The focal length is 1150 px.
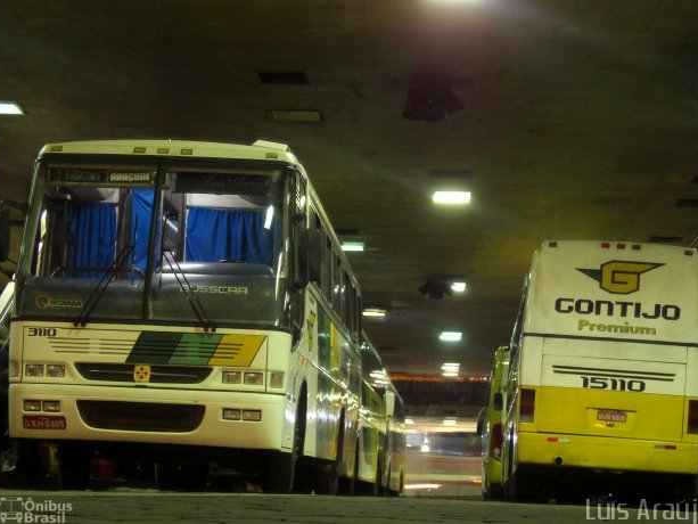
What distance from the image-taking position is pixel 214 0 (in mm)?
12725

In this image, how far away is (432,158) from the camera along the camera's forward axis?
732 inches

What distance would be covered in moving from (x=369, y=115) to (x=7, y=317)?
576 centimetres

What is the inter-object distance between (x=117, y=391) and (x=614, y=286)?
22.0ft

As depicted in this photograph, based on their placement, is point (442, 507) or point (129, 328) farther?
point (129, 328)

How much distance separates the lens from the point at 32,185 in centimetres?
1151

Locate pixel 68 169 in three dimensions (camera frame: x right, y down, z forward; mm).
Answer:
(-2782, -922, 11481)

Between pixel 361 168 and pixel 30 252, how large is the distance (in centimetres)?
889

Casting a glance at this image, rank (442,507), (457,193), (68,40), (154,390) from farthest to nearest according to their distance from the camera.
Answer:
1. (457,193)
2. (68,40)
3. (154,390)
4. (442,507)

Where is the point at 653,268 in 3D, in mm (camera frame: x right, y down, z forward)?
(3805, 78, 14436)

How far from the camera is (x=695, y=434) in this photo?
46.4 feet

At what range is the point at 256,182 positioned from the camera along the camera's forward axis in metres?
11.5

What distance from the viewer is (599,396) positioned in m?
14.3

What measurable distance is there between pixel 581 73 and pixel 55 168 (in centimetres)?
669

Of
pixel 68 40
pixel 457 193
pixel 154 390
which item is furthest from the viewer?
pixel 457 193

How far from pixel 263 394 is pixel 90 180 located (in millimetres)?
2759

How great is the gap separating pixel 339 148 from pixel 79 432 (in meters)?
8.39

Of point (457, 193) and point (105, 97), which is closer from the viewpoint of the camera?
point (105, 97)

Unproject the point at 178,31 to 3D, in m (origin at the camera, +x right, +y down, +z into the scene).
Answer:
(-2.02, -2.73, 13.68)

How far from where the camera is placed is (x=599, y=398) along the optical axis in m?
14.3

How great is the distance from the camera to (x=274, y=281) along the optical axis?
1105 cm

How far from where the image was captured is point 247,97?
1596 cm

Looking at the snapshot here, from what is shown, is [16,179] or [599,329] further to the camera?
[16,179]
